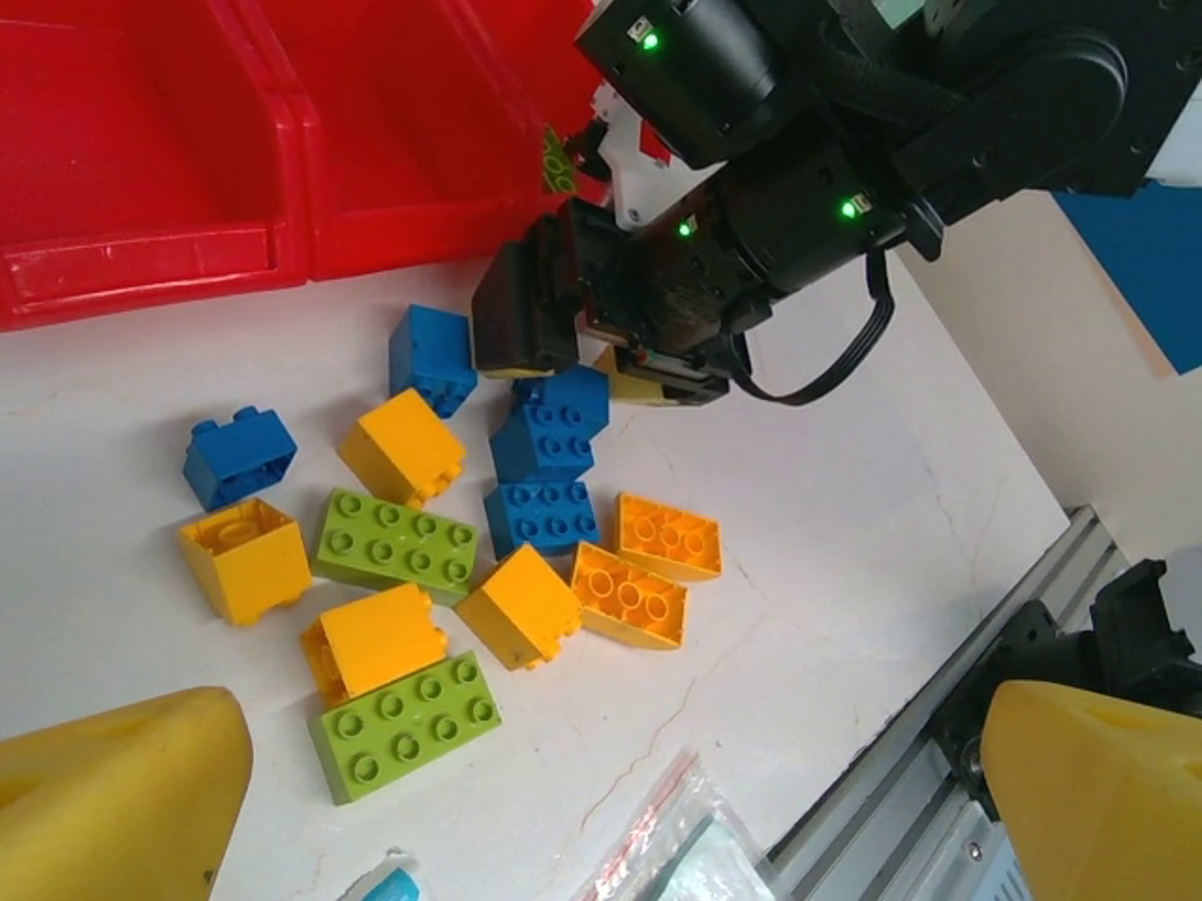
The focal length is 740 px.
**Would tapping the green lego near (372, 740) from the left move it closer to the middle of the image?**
Yes

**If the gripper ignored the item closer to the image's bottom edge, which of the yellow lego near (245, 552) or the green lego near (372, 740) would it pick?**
The yellow lego

